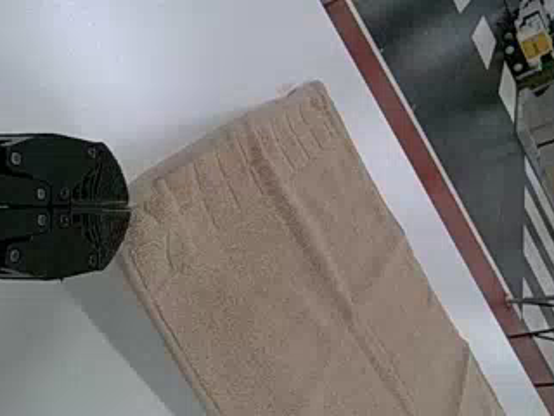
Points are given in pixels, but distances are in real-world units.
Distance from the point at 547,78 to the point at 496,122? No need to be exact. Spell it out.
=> Three hundred ten centimetres.
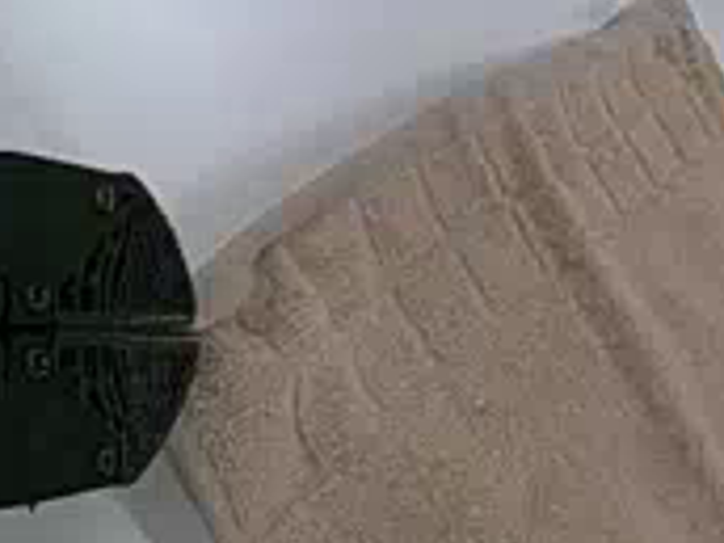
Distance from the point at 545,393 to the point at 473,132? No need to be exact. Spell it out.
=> Nine centimetres.
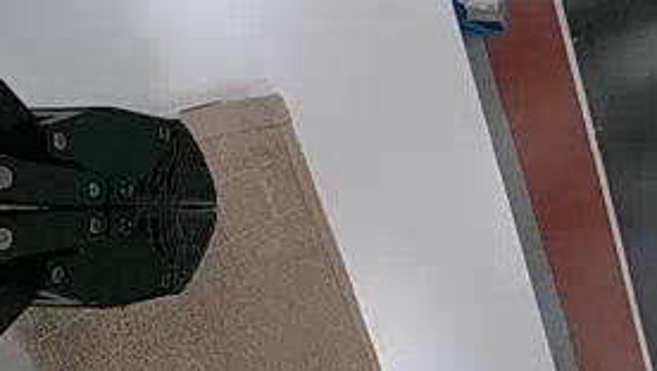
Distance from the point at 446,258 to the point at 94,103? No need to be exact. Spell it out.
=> Twenty-eight centimetres.
